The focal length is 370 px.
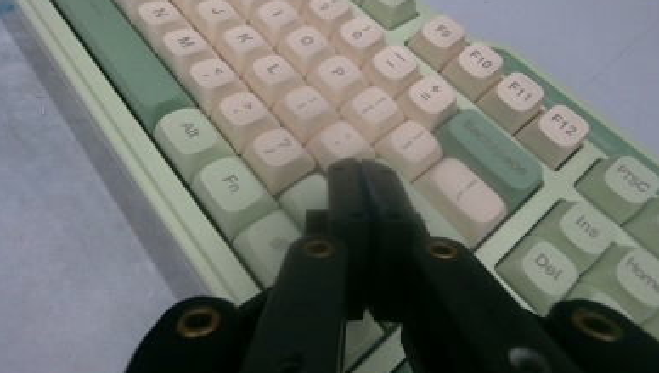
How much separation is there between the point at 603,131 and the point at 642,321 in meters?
0.071

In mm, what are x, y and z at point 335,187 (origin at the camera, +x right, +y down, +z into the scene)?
(1, 0, 88)

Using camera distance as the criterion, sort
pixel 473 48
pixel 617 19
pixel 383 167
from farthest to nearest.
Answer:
1. pixel 617 19
2. pixel 473 48
3. pixel 383 167

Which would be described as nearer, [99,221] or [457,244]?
[457,244]

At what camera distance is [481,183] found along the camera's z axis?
0.117m

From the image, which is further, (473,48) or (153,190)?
(473,48)

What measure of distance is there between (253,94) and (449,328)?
10.4 cm

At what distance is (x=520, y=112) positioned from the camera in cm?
13.0

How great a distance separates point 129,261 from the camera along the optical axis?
12.0 centimetres

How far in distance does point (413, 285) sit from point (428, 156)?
0.060 meters

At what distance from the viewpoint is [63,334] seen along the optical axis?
10.7 cm

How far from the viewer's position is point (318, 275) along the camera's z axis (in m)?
0.065

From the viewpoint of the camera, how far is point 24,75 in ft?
0.491

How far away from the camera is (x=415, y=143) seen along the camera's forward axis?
0.403 ft

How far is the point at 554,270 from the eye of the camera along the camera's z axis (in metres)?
0.107

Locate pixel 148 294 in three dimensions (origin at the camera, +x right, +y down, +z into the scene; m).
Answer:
(-0.057, 0.034, 0.116)

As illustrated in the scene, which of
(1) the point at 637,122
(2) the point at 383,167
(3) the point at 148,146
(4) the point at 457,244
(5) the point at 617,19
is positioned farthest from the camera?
(5) the point at 617,19

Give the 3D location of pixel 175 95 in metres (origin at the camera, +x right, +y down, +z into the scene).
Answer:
(-0.051, -0.030, 0.121)

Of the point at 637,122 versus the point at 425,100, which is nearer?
the point at 425,100

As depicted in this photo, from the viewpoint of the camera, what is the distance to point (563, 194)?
125mm

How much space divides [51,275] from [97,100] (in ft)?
0.193

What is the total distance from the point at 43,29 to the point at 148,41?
0.138ft

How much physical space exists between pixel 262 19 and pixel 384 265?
0.113 meters
